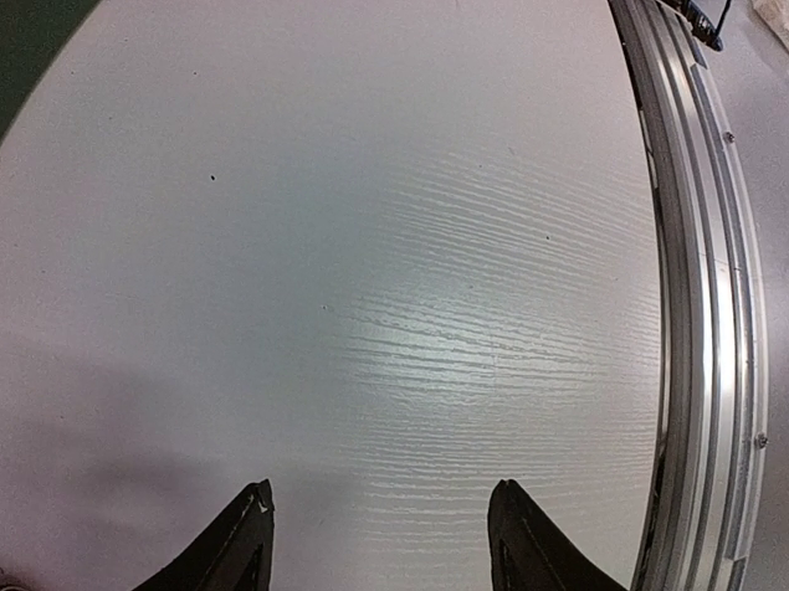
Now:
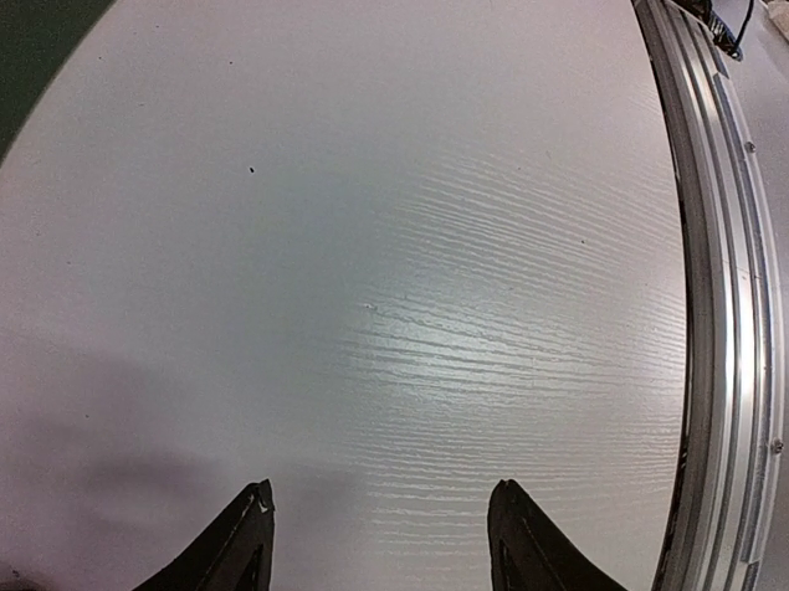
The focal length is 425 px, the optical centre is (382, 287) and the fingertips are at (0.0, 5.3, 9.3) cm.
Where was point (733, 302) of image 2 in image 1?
[711, 295]
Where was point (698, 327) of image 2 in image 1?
[674, 321]
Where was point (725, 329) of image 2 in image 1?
[702, 323]
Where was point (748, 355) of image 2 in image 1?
[728, 349]
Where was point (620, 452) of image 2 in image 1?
[592, 449]
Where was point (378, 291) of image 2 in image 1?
[335, 292]
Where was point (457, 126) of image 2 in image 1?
[418, 125]
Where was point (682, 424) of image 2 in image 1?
[658, 420]
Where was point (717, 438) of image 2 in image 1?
[696, 434]
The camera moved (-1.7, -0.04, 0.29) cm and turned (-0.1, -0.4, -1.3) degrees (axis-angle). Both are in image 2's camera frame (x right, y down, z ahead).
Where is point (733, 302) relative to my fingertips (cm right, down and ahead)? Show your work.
In image 1: (711, 295)
Lens distortion: too large to triangulate
Depth ≈ 21.2 cm
Right of the camera ≈ 23.1 cm
Down from the camera ≈ 1.0 cm
Offset = (right, down, depth) - fingertips = (23.1, 1.0, 21.2) - (0.0, 5.3, 9.3) = (23.1, -4.3, 11.9) cm
Is that point where the fingertips would close? no
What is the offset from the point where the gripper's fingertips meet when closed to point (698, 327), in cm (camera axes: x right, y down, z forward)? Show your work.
In image 1: (674, 321)
Lens distortion: too large to triangulate
Depth ≈ 21.4 cm
Right of the camera ≈ 19.9 cm
Down from the camera ≈ 2.5 cm
Offset = (right, down, depth) - fingertips = (19.9, 2.5, 21.4) - (0.0, 5.3, 9.3) = (19.9, -2.8, 12.1) cm
Is that point where the fingertips would close? no
